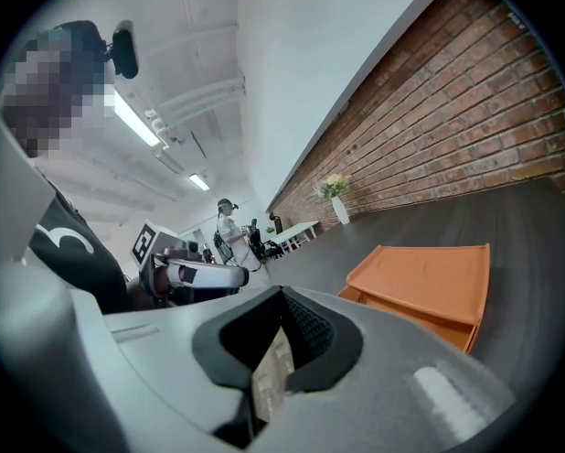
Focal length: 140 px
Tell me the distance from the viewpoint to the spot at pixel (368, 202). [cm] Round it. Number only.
88

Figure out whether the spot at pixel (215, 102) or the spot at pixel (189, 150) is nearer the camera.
spot at pixel (215, 102)

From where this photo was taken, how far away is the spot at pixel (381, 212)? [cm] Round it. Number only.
74

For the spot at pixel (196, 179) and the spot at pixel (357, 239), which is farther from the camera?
spot at pixel (196, 179)

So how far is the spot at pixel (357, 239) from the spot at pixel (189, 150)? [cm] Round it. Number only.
284

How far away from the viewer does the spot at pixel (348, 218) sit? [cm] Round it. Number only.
104

